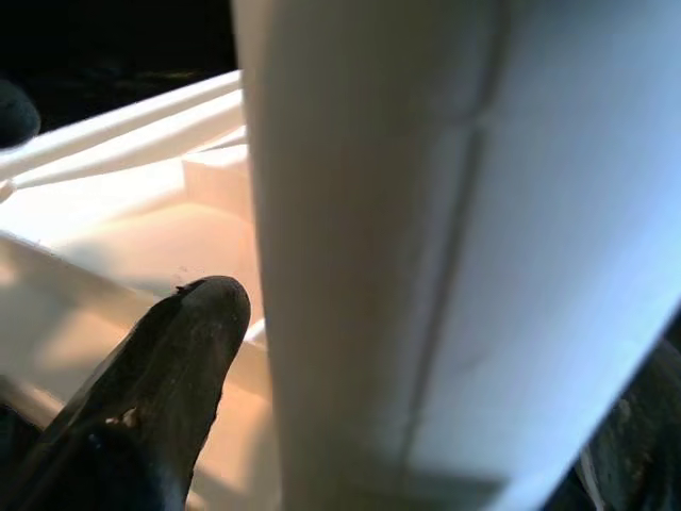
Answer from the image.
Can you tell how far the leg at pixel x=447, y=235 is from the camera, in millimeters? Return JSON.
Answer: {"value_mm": 68}
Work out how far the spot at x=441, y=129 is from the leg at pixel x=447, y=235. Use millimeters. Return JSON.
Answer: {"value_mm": 17}
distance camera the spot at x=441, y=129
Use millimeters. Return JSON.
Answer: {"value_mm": 66}
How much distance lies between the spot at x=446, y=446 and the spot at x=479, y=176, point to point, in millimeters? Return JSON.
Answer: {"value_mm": 40}
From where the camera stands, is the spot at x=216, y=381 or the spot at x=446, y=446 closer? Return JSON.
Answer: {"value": "spot at x=446, y=446"}
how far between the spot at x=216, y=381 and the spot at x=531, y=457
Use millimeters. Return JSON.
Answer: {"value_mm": 56}
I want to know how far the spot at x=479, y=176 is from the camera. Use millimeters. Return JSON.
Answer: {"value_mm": 65}
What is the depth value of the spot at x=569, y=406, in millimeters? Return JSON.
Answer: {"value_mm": 62}
